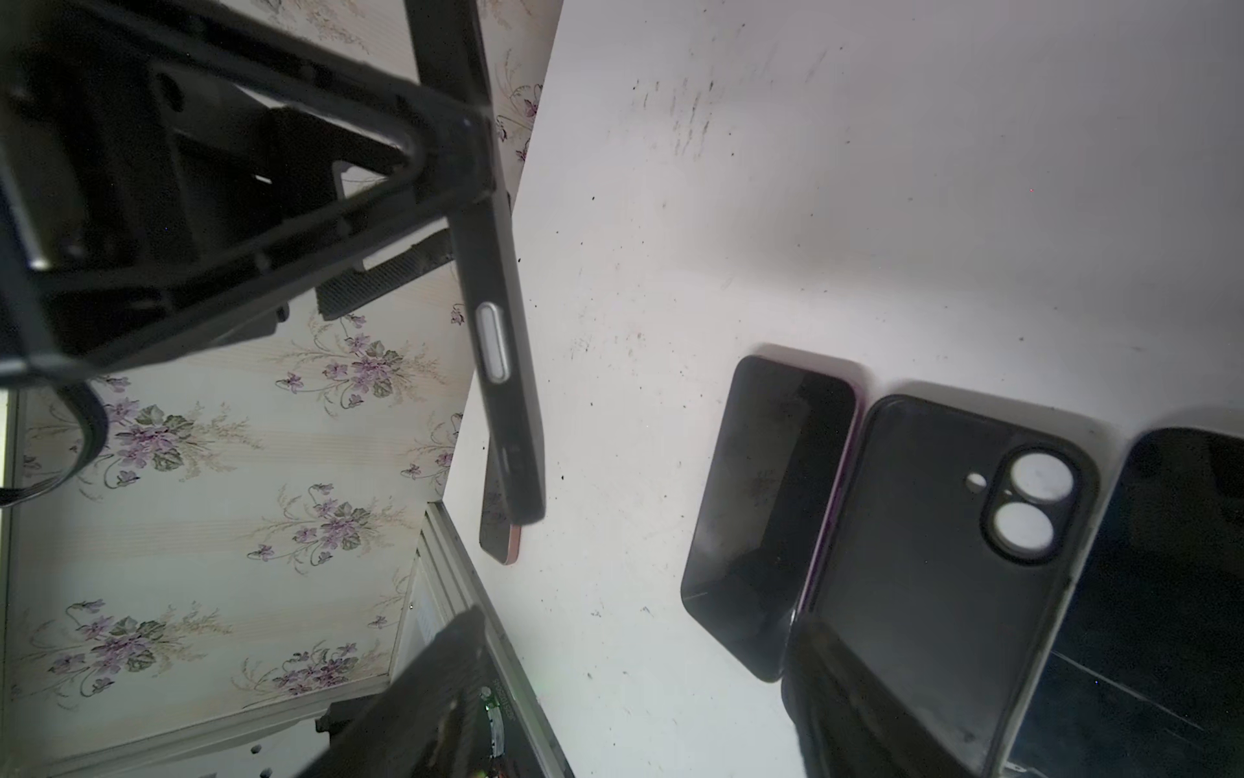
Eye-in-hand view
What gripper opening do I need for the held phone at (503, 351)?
1.3 centimeters

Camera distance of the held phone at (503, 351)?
10.7 centimeters

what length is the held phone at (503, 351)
7.7 centimeters

